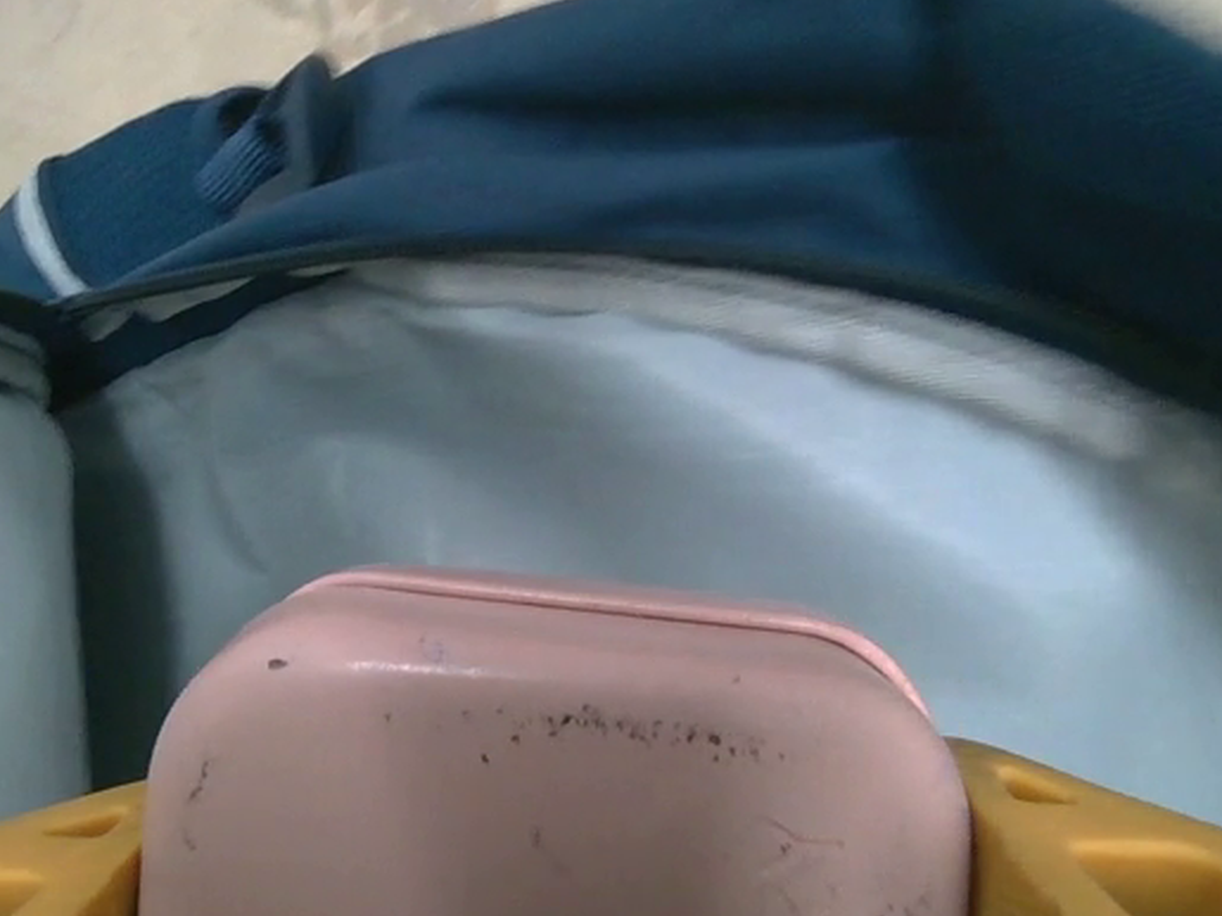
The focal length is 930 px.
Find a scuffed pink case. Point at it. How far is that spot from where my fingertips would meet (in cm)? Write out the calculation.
Where the fingertips would meet: pixel (539, 801), depth ≈ 9.4 cm
Scuffed pink case: pixel (554, 829), depth ≈ 6.0 cm
Forward = object depth − fingertip depth = 6.0 − 9.4 = -3.4 cm
Right of the fingertips ≈ 0.1 cm
Down from the fingertips ≈ -1.1 cm
Straight-line distance = √(forward² + right² + down²) = √((-3.4)² + 0.1² + (-1.1)²) = 3.6 cm
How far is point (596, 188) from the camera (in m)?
0.14
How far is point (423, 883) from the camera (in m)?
0.06
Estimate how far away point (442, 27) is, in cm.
26.5
